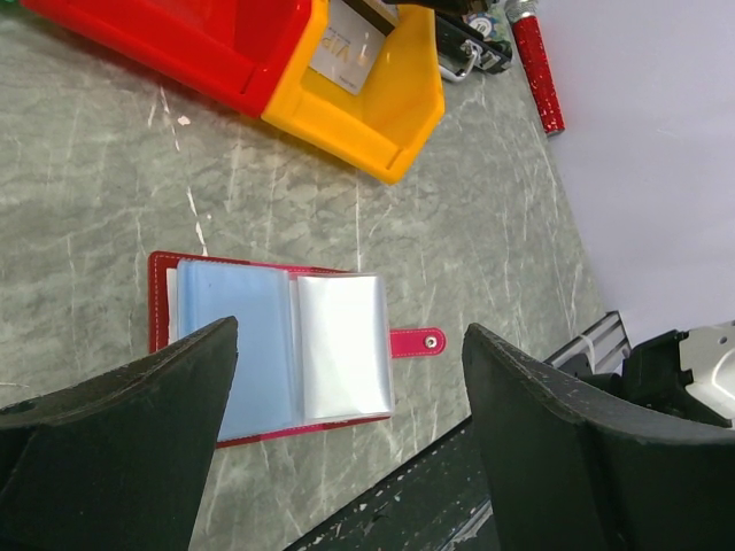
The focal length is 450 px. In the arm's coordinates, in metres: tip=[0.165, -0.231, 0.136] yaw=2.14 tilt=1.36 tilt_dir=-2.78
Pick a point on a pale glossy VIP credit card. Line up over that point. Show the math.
Pale glossy VIP credit card: pixel (350, 45)
Going straight down, the gripper lands at: (186, 376)
Error right in the image ≈ 0.073 m
Error up in the image ≈ 0.272 m
Image right, in the arm's axes = (cos(yaw), sin(yaw)) = (cos(2.14), sin(2.14)) = (-0.539, 0.842)
Image up, in the arm's axes = (-sin(yaw), cos(yaw)) = (-0.842, -0.539)
Move = error right · image right + error up · image up = 0.073 · (-0.539, 0.842) + 0.272 · (-0.842, -0.539) = (-0.268, -0.085) m
Goal = tip + move = (0.165, -0.231) + (-0.268, -0.085) = (-0.103, -0.316) m
Distance to move = √((-0.268)² + (-0.085)²) = 0.281 m
Lined up to begin with (within 0.02 m)? 0.281 ≥ 0.02, so no
